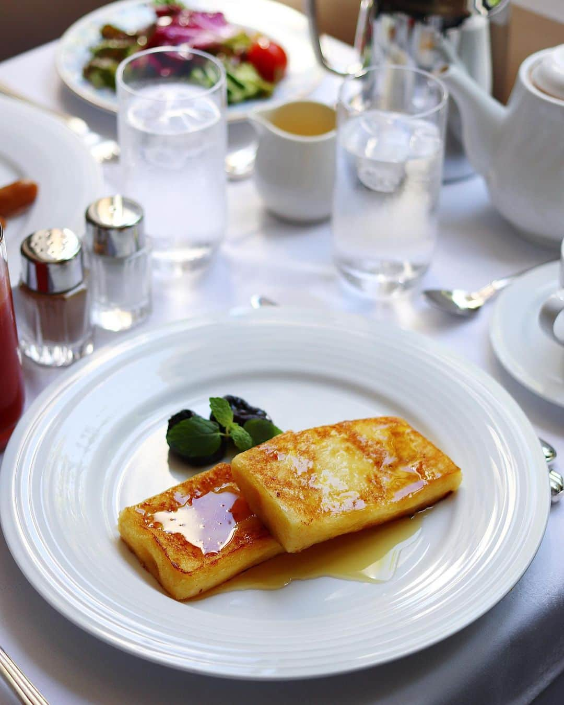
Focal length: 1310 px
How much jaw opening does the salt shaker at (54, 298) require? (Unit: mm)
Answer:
37 mm
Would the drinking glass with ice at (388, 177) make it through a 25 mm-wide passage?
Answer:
nope
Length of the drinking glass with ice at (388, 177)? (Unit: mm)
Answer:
Looks like 132 mm.
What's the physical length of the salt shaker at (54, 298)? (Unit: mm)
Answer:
Best guess, 73 mm.
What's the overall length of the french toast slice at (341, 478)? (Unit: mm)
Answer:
Maybe 101 mm.
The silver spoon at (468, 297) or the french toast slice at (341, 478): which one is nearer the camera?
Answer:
I'd say the french toast slice.
